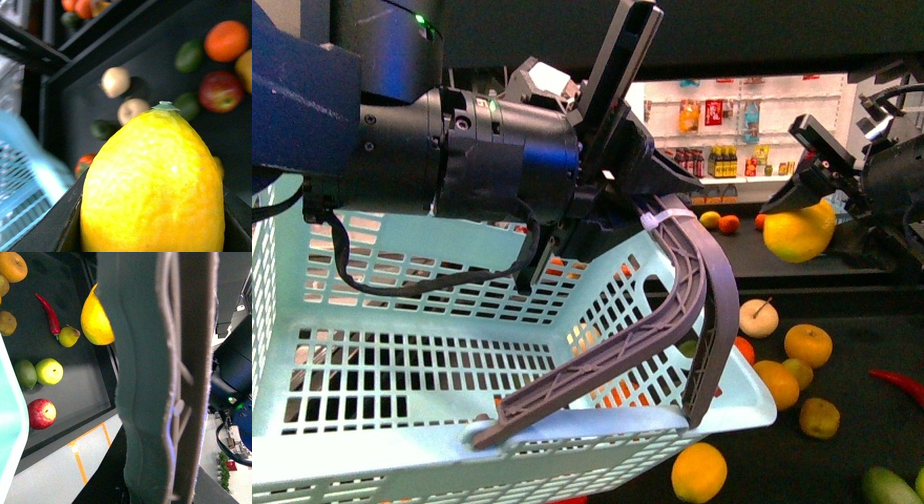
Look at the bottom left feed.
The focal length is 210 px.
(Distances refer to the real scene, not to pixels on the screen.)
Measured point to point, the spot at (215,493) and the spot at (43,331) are 0.71 m apart.
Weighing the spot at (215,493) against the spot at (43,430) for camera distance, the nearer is the spot at (215,493).
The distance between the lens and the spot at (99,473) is 0.06 m.
